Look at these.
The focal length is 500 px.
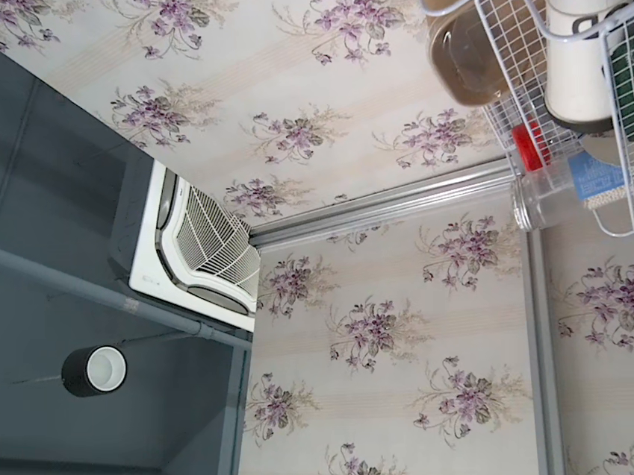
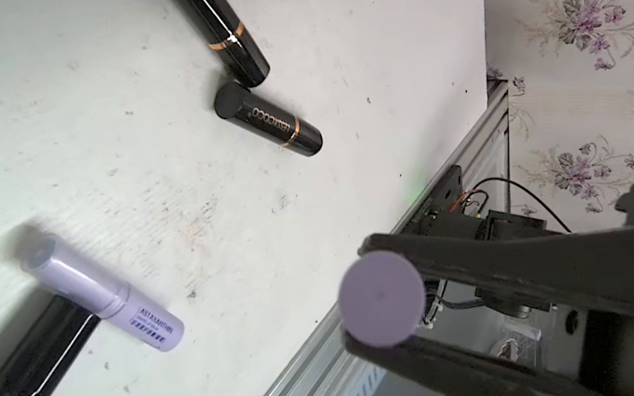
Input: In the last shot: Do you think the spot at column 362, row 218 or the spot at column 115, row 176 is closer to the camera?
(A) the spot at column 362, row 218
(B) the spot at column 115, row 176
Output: (B)
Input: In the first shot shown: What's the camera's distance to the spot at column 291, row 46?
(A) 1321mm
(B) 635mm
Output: (B)
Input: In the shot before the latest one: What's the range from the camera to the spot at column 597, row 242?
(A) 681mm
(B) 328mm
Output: (A)
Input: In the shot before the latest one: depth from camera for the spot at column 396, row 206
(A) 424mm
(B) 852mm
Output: (B)
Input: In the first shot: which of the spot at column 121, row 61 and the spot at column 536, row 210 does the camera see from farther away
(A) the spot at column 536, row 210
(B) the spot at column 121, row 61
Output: (B)
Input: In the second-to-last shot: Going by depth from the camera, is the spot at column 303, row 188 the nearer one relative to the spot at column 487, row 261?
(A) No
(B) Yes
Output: (A)
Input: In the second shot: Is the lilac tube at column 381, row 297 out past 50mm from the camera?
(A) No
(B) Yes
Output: (B)
